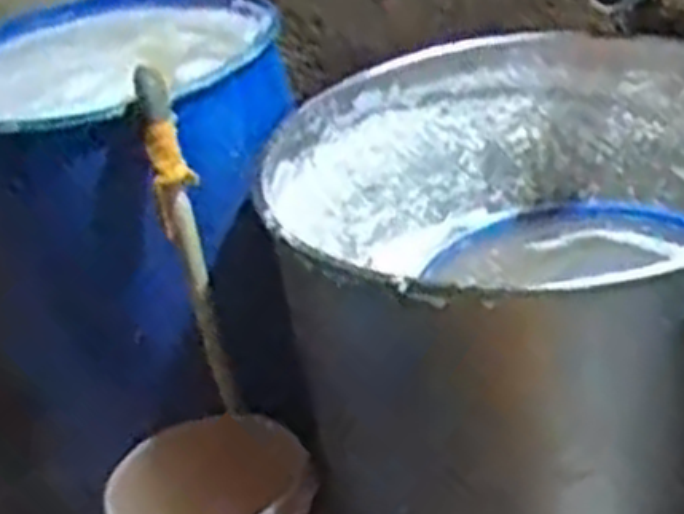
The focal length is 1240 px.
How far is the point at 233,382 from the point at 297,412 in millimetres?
285

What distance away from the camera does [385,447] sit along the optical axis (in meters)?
1.745

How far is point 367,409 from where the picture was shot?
5.442 feet

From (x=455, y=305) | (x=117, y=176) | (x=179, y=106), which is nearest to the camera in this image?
(x=455, y=305)

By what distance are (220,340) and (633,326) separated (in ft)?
2.243

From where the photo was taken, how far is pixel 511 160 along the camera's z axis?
213.3 centimetres

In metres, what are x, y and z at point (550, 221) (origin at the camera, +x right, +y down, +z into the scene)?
(0.360, -0.062, 2.115)

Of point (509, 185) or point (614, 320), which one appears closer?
point (614, 320)

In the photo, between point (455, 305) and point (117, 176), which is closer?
point (455, 305)

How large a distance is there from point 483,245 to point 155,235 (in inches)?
21.42

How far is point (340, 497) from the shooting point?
180.3 cm

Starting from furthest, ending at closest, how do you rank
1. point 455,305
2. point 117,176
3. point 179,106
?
point 117,176 → point 179,106 → point 455,305

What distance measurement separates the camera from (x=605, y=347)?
5.129 feet

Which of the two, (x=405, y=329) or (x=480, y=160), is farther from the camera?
(x=480, y=160)

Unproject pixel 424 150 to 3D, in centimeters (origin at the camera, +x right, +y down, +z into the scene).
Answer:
(13.8, -17.6, 205.4)

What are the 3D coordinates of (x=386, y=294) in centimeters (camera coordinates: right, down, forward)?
(5.5, 4.6, 151.8)

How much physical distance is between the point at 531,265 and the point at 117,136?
2.363ft

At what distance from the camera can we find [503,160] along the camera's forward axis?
2.140m

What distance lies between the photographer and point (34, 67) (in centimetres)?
177.2

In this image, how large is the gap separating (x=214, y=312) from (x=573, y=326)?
0.615 m

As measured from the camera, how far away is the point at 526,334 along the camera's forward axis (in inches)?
60.43

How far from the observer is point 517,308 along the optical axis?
1489 mm

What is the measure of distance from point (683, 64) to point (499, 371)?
703 millimetres
